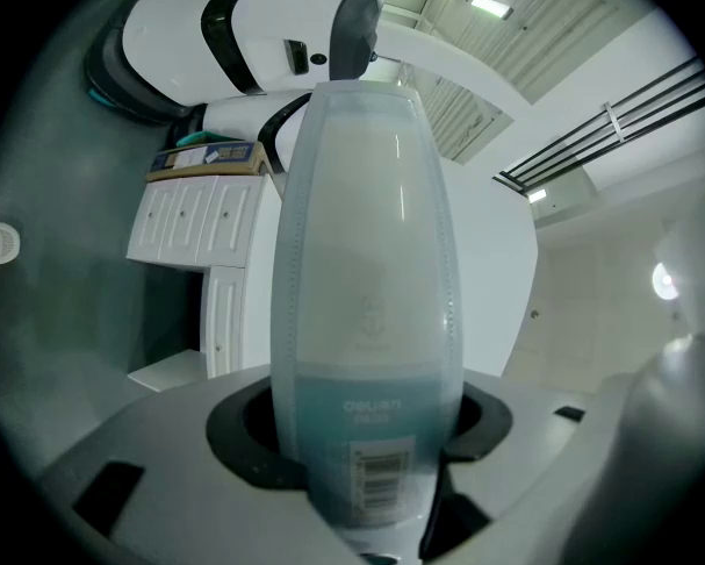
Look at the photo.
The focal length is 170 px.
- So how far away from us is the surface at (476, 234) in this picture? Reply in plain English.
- About 141.1 cm from the camera.
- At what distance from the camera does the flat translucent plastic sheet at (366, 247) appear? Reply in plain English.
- The flat translucent plastic sheet at (366, 247) sits about 7.2 cm away.
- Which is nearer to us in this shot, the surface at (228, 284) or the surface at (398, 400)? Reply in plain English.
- The surface at (398, 400) sits closer.
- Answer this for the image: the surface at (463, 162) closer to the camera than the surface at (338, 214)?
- No.
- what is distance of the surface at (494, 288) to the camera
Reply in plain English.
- It's about 143.7 cm away.
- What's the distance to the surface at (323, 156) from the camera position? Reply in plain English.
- That's 7.8 cm.
